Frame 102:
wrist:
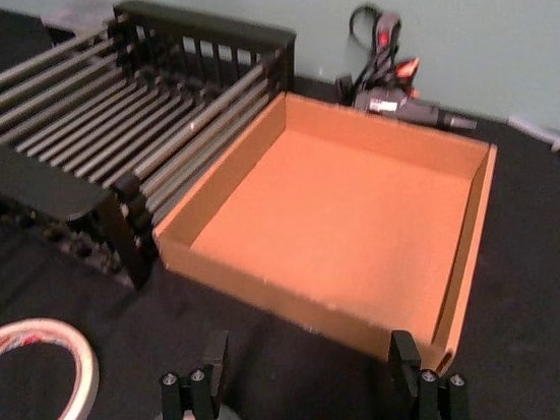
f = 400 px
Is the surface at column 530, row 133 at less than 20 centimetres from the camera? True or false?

False

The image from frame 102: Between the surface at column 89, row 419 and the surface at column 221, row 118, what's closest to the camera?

surface at column 89, row 419

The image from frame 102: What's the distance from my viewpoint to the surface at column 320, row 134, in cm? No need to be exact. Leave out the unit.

40

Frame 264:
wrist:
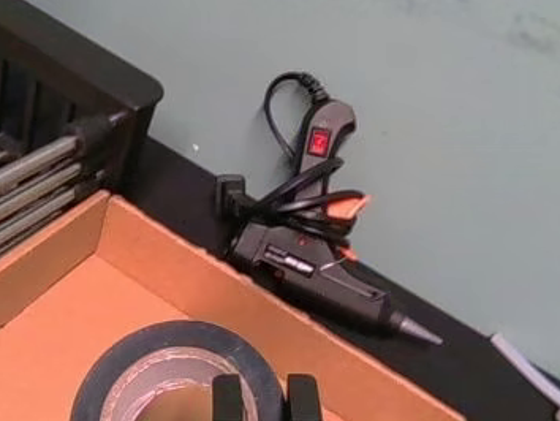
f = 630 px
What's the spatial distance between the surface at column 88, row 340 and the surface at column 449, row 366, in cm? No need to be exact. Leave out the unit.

20

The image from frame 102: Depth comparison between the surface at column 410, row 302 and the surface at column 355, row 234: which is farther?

surface at column 355, row 234

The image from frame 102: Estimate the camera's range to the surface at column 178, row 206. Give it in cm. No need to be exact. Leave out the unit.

29

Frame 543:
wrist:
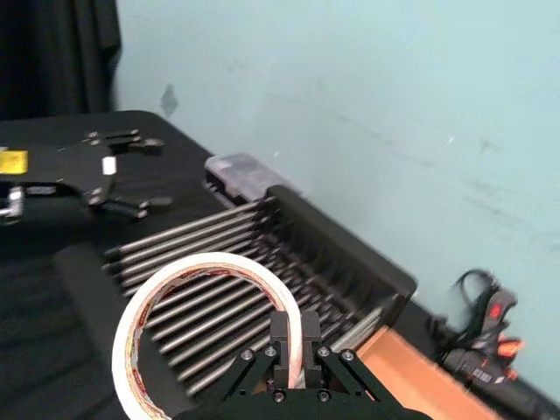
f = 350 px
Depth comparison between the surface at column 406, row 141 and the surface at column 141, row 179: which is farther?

surface at column 141, row 179

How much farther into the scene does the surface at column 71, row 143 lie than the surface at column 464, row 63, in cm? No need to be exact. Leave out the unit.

29

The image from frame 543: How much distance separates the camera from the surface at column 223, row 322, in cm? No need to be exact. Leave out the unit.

37

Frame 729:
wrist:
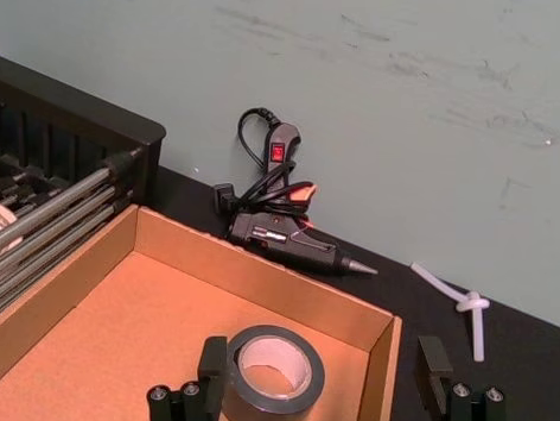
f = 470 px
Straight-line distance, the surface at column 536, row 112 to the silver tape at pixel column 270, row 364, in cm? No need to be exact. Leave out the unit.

25

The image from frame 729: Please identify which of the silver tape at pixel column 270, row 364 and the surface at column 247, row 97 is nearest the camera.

silver tape at pixel column 270, row 364

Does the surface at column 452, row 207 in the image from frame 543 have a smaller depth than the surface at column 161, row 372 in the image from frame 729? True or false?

False

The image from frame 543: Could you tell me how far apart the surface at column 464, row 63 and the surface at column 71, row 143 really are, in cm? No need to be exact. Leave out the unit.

64

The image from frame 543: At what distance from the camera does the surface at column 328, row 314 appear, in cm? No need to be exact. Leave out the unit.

39

